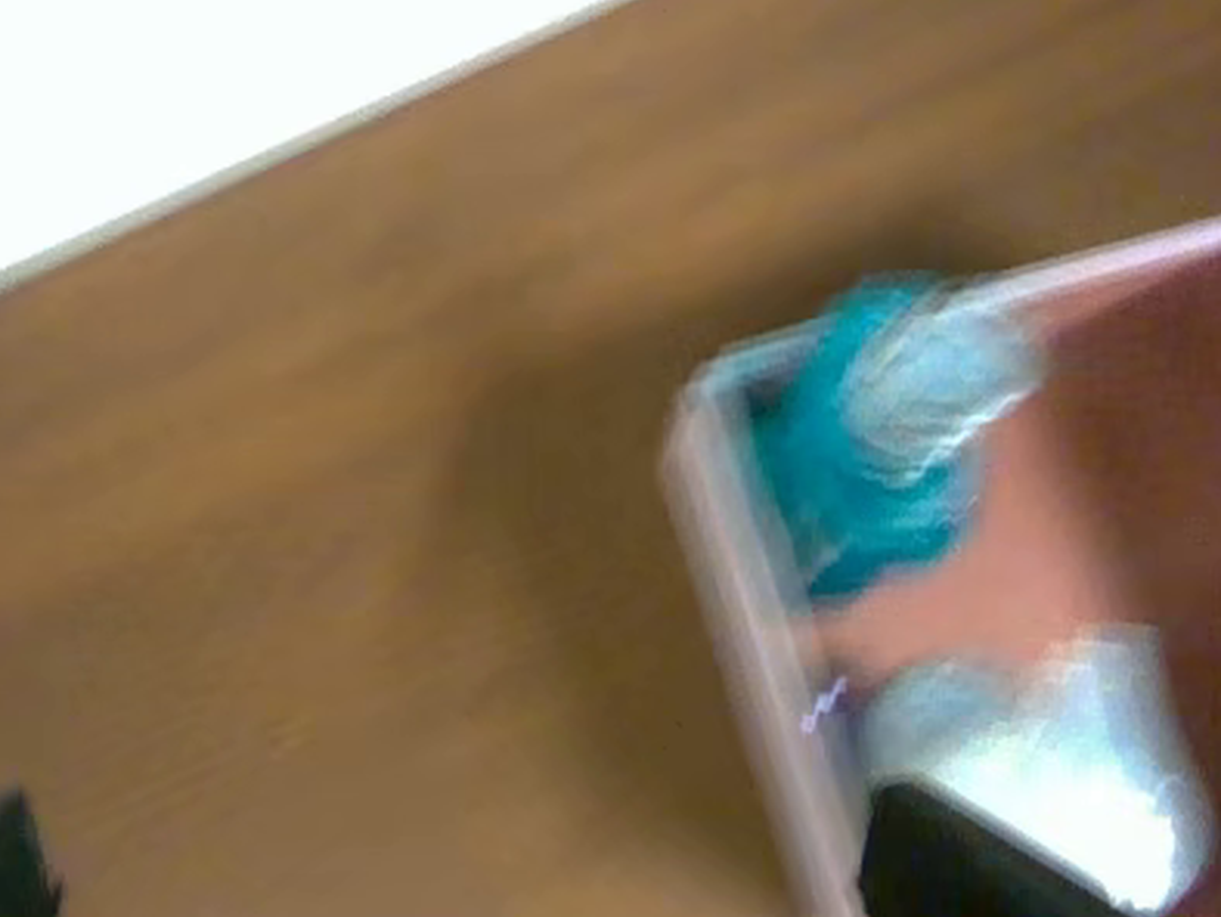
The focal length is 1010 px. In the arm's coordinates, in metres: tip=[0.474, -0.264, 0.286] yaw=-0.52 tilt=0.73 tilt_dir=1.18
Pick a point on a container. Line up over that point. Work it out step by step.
Container: pixel (1219, 500)
Where the gripper would land: (557, 777)
Gap right in the picture ~ 0.249 m
Gap up in the picture ~ 0.100 m
Picture right, in the arm's axes = (cos(yaw), sin(yaw)) = (cos(-0.52), sin(-0.52)) = (0.868, -0.497)
Picture up, in the arm's axes = (-sin(yaw), cos(yaw)) = (0.497, 0.868)
Move = gap right * picture right + gap up * picture up = 0.249 * (0.868, -0.497) + 0.100 * (0.497, 0.868) = (0.266, -0.037) m
New position = tip + move = (0.474, -0.264) + (0.266, -0.037) = (0.740, -0.301) m
Length of the move = sqrt(0.266**2 + (-0.037)**2) = 0.269 m
Lined up before moving (within 0.02 m)? 0.269 >= 0.02, so no
